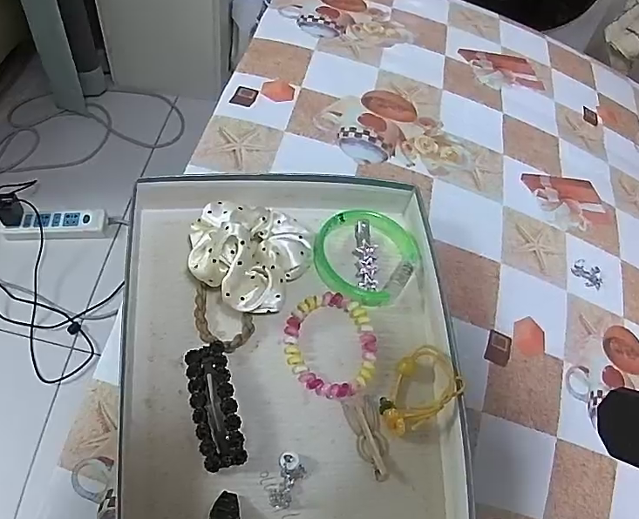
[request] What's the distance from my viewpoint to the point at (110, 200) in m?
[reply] About 1.072 m.
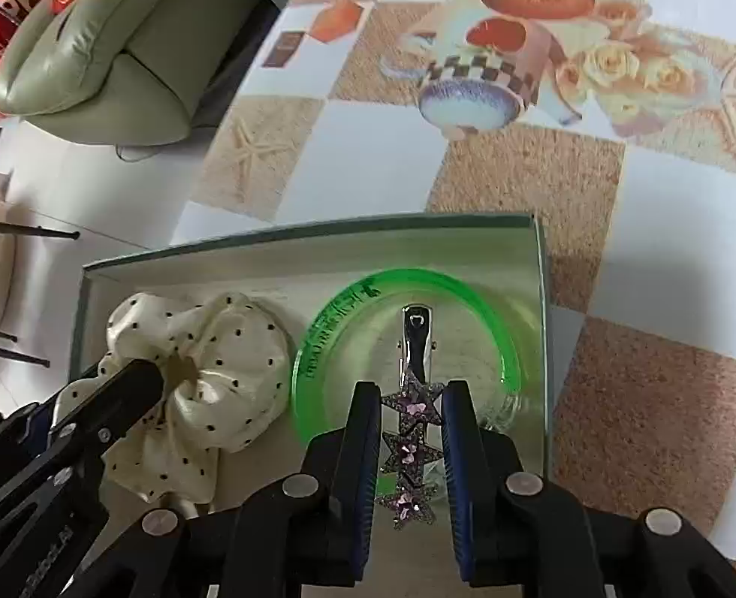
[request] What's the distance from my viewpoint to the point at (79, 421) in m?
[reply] About 0.134 m.
